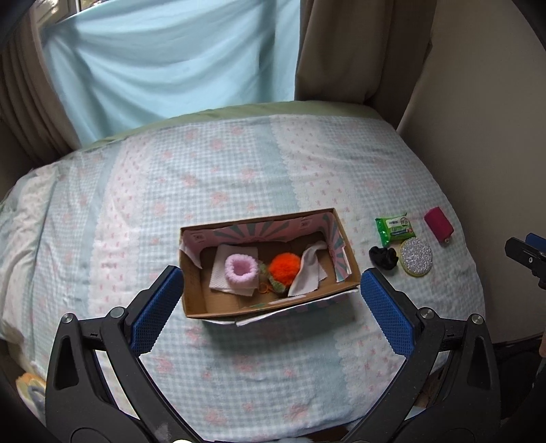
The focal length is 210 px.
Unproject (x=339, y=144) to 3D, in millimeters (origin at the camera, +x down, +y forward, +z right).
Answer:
(-217, 663, 220)

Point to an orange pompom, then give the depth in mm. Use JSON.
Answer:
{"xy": [284, 266], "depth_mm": 394}

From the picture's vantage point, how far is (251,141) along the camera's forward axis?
0.651 m

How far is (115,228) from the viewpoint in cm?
47.3

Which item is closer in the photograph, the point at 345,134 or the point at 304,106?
the point at 345,134

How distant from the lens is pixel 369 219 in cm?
52.3

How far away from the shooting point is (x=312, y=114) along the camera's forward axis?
0.748 metres

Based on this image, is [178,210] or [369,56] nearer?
[178,210]

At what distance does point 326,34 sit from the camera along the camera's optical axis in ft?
1.852

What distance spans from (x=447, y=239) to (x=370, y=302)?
615mm

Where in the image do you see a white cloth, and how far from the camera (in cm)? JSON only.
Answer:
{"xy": [307, 273], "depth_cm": 42.7}

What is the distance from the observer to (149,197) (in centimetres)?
53.2

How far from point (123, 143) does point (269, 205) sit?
639mm

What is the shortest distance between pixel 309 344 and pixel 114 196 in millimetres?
680

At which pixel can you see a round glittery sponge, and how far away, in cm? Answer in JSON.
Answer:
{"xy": [415, 256], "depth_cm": 44.5}

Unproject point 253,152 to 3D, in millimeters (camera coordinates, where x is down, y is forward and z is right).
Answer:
(-172, 628, -63)

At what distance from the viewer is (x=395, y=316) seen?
0.228 ft

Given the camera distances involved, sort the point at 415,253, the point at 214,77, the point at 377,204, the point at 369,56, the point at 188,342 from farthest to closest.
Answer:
the point at 214,77 → the point at 369,56 → the point at 377,204 → the point at 415,253 → the point at 188,342

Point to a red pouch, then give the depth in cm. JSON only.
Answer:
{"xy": [439, 220], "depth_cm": 48.2}

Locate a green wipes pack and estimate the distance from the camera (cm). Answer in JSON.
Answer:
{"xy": [395, 231], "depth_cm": 47.7}

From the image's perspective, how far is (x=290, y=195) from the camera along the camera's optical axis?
1.818ft

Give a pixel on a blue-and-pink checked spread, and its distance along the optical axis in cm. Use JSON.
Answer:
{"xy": [239, 170], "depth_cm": 58.9}

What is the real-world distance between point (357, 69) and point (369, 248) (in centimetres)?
71.3
